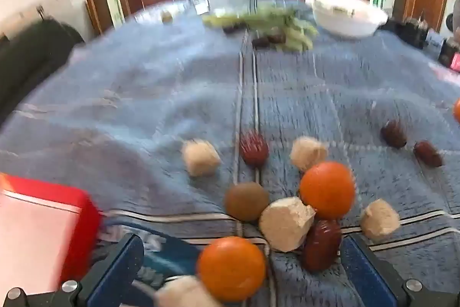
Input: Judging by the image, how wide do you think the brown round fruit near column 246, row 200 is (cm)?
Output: Close to 2.2cm.
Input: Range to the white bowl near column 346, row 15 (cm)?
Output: About 27.7cm from the camera.
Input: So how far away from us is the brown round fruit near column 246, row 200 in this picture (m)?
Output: Maybe 0.128m.
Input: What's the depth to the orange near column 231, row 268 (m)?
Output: Maybe 0.099m.
